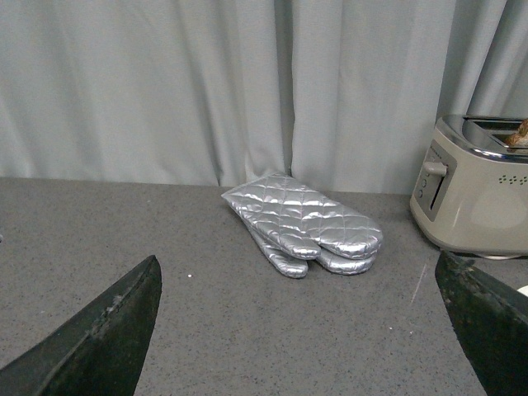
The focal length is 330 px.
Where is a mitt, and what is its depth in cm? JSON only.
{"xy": [300, 223], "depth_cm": 55.8}
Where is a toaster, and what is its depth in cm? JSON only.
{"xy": [478, 194], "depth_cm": 47.3}
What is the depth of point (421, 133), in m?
0.620
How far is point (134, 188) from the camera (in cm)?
70.5
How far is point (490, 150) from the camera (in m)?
0.446
